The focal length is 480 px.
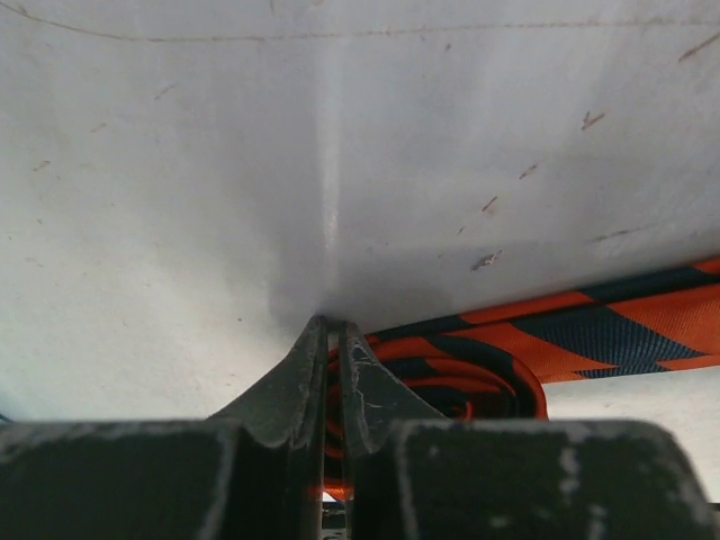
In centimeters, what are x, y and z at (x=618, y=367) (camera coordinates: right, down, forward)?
(8.1, 3.1, 15.5)

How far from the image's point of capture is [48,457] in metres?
0.031

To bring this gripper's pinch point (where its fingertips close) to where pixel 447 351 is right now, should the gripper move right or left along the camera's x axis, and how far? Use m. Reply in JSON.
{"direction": "right", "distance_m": 0.035}

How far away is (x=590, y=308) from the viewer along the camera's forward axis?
136 millimetres

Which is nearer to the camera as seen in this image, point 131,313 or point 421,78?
point 421,78

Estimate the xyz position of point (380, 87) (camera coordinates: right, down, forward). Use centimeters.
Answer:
(0.4, -3.3, 8.8)

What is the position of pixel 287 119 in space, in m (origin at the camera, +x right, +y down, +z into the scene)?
(-0.014, -0.029, 0.093)

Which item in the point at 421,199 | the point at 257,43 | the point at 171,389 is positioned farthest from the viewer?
the point at 171,389

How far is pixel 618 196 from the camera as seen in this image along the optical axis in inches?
4.41

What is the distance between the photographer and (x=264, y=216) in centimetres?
11.3

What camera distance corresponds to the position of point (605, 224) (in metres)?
0.119

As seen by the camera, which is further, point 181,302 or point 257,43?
point 181,302

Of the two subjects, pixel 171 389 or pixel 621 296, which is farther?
pixel 171 389

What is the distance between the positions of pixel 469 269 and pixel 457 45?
6.3 cm

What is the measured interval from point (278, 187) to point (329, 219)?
1.5 cm

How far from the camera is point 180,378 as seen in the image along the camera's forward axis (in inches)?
6.90

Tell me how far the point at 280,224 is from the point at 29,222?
2.34 inches

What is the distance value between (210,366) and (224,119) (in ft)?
0.338

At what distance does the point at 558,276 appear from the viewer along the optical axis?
13.5 cm

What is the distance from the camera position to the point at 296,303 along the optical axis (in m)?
0.140

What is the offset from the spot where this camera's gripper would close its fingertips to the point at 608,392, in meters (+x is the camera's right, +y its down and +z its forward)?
(0.108, 0.031, 0.047)

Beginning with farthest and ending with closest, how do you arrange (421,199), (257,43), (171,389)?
(171,389) > (421,199) > (257,43)

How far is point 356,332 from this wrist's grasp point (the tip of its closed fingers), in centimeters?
2.5

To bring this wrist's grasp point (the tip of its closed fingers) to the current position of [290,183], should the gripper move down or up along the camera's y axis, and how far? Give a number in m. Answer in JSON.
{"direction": "up", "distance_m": 0.037}

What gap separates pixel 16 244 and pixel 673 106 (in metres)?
0.149

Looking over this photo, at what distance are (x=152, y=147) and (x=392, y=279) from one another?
2.69 inches

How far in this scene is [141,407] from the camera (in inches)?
7.66
